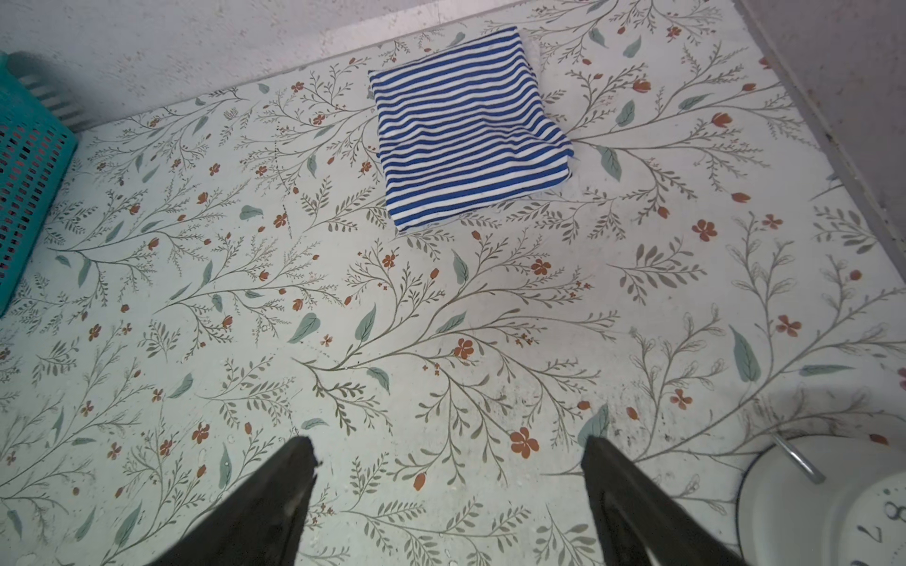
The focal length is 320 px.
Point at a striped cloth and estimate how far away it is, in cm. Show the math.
Location: (473, 148)
Edge pixels: (378, 156), (541, 103)
Size in the image = √((541 − 378)² + (156 − 103)²) = 171 px
Physical size ≈ 16.4 cm
Depth = focal length × physical size ÷ size in the image = 320 × 16.4 ÷ 171 = 30.7 cm
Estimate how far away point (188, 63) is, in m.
0.465
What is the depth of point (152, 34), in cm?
43.1
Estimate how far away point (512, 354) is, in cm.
24.8
